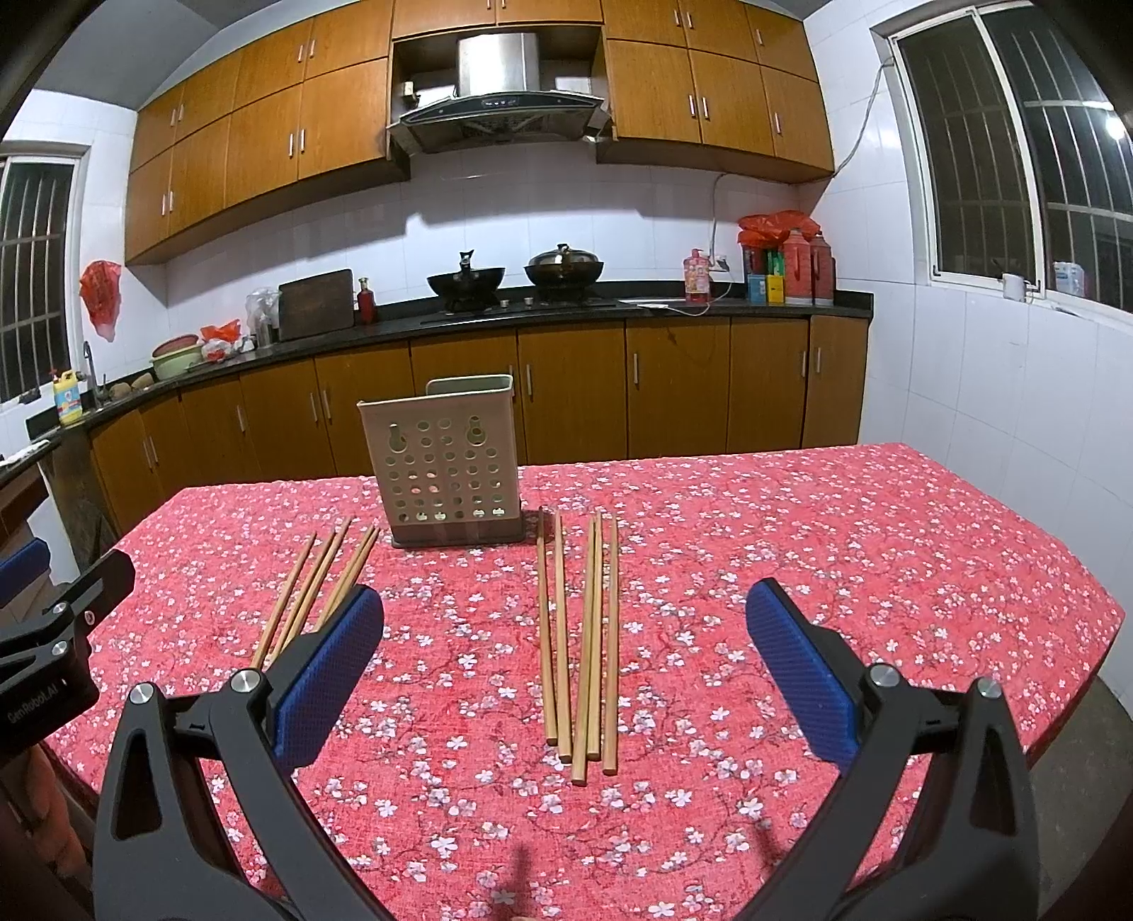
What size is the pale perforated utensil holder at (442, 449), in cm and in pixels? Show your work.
True size ≈ 15.8 cm
Edge pixels: (434, 380), (446, 545)
Size in pixels = √((446 - 434)² + (545 - 380)²) = 165 px
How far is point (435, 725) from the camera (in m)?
0.21
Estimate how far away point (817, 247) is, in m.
1.64
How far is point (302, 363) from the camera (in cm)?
140.0
